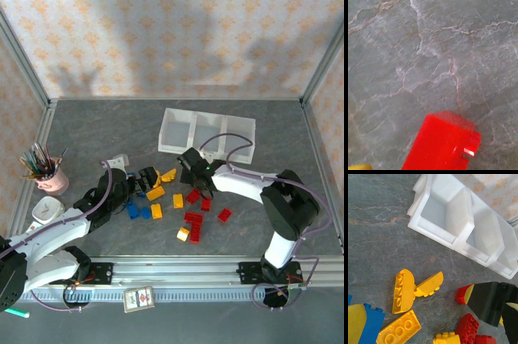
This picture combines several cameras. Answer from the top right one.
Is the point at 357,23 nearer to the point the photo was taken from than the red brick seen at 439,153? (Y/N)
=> N
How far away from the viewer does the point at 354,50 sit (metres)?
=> roughly 0.149 m
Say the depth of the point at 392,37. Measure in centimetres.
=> roughly 14.3 cm
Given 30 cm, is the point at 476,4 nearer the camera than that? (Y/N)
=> Y
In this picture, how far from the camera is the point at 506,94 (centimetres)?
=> roughly 12.4 cm
